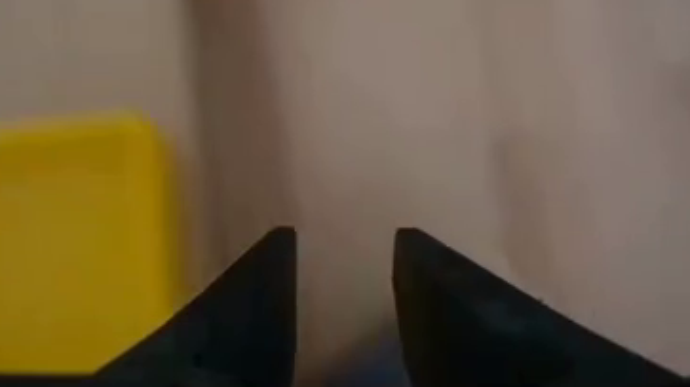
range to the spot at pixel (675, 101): 0.334 meters
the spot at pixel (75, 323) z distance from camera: 0.298 meters
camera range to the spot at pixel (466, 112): 0.342 meters
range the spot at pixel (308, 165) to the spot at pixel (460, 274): 0.265 meters
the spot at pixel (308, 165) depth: 0.349 meters
